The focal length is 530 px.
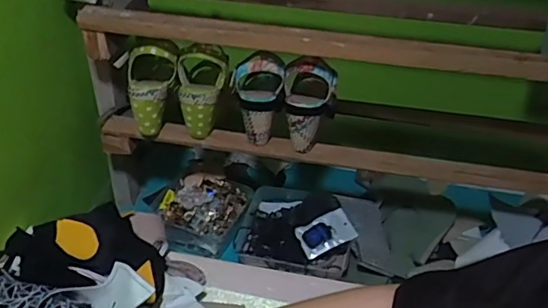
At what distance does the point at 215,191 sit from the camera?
1027mm

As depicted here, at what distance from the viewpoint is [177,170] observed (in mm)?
1163

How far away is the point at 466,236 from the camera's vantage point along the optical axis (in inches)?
39.11

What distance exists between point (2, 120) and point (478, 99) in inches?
31.65

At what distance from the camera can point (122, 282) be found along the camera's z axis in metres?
0.554

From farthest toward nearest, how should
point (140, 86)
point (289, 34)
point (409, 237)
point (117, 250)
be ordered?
1. point (409, 237)
2. point (140, 86)
3. point (289, 34)
4. point (117, 250)

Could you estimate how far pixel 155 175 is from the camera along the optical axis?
3.741ft

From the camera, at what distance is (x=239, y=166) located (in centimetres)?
118.8

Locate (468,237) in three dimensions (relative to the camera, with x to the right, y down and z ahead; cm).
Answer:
(36.3, 15.6, 99.1)

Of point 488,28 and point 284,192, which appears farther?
point 284,192

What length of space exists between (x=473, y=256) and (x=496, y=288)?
616 mm

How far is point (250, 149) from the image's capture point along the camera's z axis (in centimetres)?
87.0

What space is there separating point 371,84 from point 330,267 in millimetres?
332

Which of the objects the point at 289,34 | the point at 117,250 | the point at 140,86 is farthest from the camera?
the point at 140,86

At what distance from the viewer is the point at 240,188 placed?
3.501 ft

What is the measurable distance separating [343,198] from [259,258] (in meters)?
0.216

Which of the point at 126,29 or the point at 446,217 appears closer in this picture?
the point at 126,29

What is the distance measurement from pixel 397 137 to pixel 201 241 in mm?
426

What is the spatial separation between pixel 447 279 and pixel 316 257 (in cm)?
52.8

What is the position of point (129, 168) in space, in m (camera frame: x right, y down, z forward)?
(-0.302, 0.031, 1.099)

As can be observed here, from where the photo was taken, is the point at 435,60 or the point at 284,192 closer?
the point at 435,60

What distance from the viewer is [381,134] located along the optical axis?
1.035 metres

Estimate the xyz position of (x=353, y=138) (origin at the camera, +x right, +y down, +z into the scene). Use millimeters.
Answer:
(159, -31, 1054)
